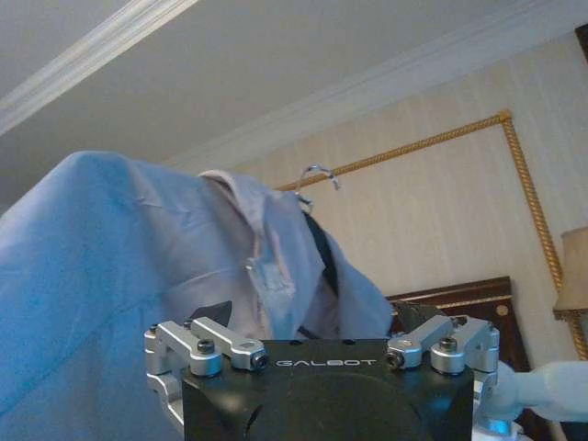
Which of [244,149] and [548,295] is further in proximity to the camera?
[244,149]

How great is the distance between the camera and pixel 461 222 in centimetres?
184.0

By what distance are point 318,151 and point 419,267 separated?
95.4 centimetres

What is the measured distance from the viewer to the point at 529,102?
1762mm

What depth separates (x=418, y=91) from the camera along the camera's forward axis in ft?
6.717

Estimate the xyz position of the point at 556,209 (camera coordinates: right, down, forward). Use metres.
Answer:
(1.188, -0.070, 1.636)

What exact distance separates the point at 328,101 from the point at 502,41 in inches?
37.83

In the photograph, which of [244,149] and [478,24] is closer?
[478,24]

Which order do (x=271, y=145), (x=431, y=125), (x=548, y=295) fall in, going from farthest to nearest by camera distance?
(x=271, y=145) > (x=431, y=125) > (x=548, y=295)

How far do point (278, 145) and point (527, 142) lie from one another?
1441 millimetres

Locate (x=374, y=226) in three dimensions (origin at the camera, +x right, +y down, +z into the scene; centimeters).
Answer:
(44.7, 0.7, 205.8)

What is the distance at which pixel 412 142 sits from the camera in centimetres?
201.1

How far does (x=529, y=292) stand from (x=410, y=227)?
0.627 meters

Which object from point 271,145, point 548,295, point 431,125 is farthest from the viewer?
point 271,145

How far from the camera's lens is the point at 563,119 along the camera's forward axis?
5.503ft

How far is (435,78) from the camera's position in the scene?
1990mm

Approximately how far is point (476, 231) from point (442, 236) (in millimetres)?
162

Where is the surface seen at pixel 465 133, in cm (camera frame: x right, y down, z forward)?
(88.8, -48.0, 188.5)

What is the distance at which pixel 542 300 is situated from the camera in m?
1.614

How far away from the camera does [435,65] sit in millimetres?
1974

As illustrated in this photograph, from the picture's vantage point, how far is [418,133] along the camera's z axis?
2.007m

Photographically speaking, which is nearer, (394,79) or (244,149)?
(394,79)

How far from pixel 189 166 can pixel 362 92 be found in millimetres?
1387
